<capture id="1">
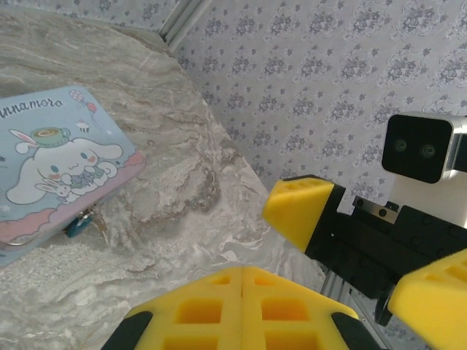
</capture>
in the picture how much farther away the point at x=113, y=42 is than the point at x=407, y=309 46.1cm
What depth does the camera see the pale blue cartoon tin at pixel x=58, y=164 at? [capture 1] 27.6cm
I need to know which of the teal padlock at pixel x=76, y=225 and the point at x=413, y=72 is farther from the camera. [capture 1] The point at x=413, y=72
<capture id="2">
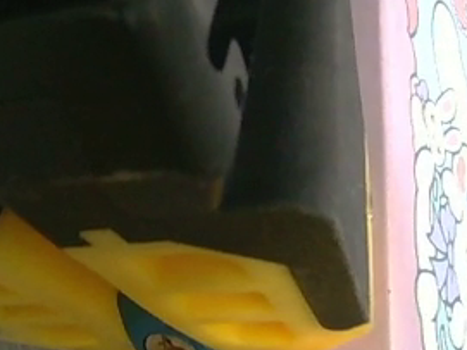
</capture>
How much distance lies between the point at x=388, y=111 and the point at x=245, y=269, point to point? 6.2cm
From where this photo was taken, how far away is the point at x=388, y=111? 11.8cm
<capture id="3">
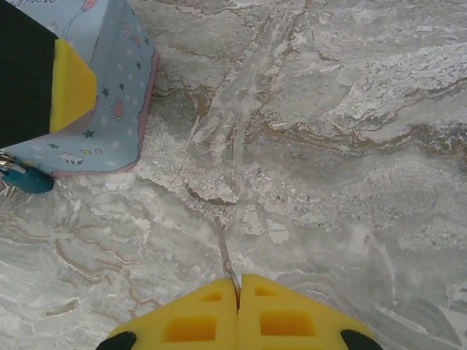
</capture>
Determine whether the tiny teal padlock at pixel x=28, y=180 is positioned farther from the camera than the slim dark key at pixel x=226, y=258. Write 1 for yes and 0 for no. 1
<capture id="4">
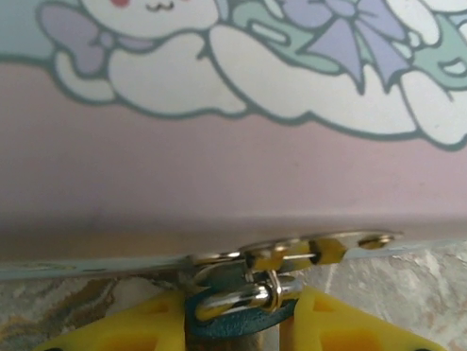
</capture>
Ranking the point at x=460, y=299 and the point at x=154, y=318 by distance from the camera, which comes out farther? The point at x=460, y=299
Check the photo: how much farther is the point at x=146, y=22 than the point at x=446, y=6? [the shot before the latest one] 8.3cm
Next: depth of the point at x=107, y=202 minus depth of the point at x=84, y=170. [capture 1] 8.8cm
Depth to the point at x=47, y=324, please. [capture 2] 9.0cm
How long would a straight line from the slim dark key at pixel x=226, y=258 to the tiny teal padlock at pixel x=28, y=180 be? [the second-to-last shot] 15.9cm
